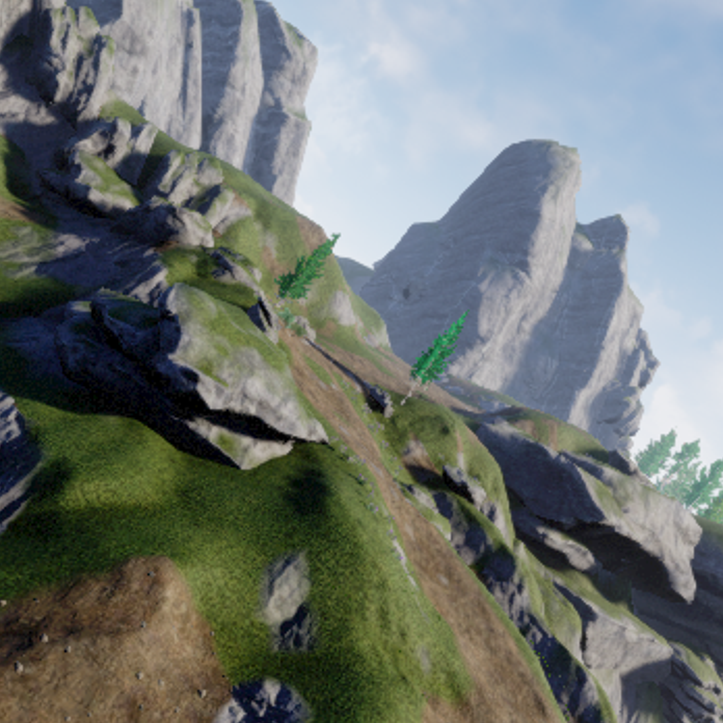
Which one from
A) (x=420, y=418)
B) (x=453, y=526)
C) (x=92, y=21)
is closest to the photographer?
(x=453, y=526)

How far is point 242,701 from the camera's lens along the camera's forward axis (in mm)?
24267

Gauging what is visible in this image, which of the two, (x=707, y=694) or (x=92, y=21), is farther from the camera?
(x=707, y=694)

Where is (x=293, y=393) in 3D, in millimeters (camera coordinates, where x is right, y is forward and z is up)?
(-4100, 38286, -1783)

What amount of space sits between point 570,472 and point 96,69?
65401 millimetres

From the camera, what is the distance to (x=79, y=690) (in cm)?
2072

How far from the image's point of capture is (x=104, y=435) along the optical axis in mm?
31991

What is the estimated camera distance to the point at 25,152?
205ft

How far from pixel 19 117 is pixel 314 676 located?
62565 mm

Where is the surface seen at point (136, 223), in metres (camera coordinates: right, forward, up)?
(-20.12, 56.16, 12.29)

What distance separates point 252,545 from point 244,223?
46.4 meters

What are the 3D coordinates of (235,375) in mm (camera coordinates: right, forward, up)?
(-6864, 34941, -664)

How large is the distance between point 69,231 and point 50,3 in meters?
31.0

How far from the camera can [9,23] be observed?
64773 mm

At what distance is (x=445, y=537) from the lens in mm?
48228

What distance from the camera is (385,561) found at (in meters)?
33.1

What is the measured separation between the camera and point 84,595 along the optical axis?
23917 millimetres

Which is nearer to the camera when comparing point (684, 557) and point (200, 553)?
point (200, 553)

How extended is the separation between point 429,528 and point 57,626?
2661cm

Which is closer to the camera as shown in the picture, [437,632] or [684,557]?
[437,632]

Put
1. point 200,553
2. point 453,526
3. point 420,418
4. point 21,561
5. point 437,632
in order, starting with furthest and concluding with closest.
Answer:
point 420,418, point 453,526, point 437,632, point 200,553, point 21,561

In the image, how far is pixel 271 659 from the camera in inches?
1057

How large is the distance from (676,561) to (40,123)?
264ft
